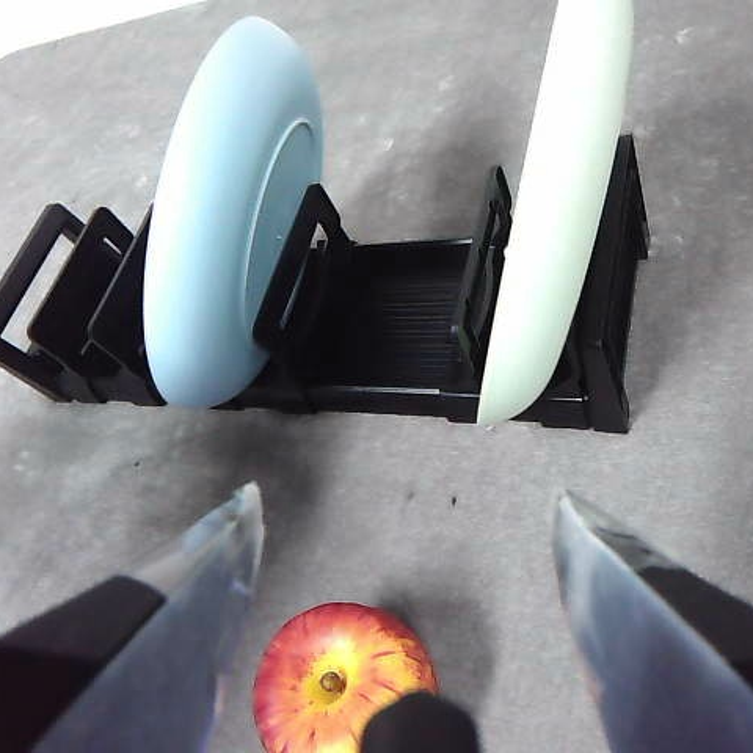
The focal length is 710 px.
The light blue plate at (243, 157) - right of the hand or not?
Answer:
No
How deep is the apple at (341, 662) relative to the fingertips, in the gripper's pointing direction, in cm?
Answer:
10.0 centimeters in the pointing direction.
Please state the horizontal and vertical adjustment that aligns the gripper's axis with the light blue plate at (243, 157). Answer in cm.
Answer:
Move the gripper 6.7 centimeters to the left and 5.0 centimeters up.
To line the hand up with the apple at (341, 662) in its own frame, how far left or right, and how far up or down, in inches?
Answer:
Aligning the claw with the apple at (341, 662) in the gripper frame takes 1.0 inches to the left and 5.1 inches down.
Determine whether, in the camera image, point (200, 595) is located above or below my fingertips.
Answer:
Point (200, 595) appears below the fingertips in the camera image.
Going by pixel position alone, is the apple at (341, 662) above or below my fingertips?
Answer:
The apple at (341, 662) appears below the fingertips in the image.
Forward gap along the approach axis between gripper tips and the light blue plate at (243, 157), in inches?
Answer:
7.5 inches along the approach axis.
